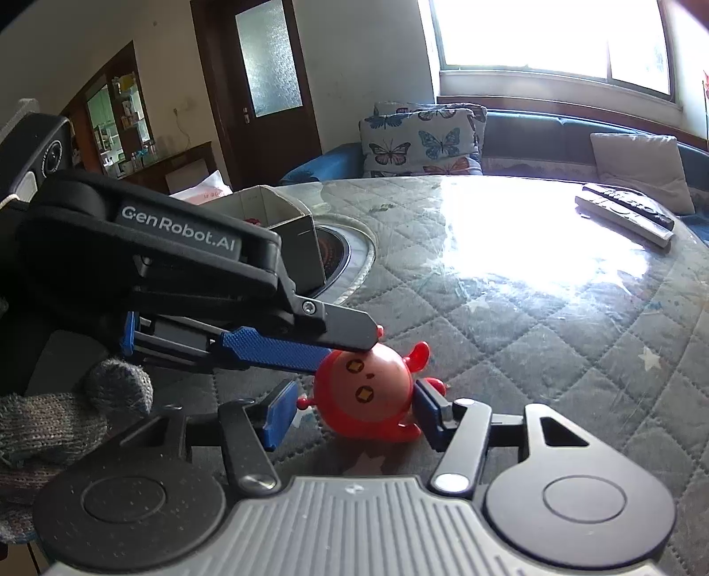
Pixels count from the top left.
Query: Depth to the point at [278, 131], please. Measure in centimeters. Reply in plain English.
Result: From the lens, the point at [278, 131] is about 219 cm away.
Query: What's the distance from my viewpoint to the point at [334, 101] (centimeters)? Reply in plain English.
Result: From the lens, the point at [334, 101] is about 177 cm away.
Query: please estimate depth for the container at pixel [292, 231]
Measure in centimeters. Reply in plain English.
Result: The camera sees the container at pixel [292, 231] at a depth of 26 cm.
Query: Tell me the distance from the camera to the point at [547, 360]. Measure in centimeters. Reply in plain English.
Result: Along the camera's viewing axis, the point at [547, 360] is 18 cm out.
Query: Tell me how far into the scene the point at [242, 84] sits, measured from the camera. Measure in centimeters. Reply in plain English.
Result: The z-distance from the camera to the point at [242, 84] is 208 cm.
